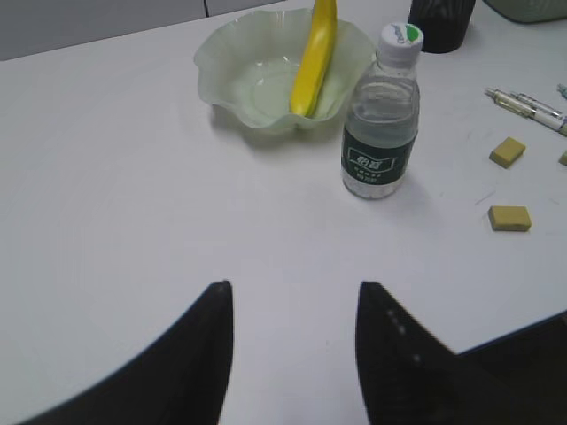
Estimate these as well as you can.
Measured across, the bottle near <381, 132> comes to 0.059 m.
